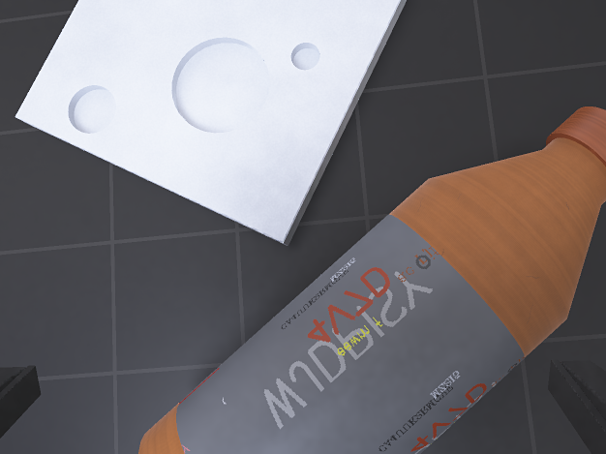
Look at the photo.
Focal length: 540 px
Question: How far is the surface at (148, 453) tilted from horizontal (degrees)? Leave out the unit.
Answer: 50

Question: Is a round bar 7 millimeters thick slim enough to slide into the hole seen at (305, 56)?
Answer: Yes.

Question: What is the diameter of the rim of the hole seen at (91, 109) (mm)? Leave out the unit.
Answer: 21

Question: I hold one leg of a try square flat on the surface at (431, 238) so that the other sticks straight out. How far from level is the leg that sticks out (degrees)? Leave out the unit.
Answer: 61

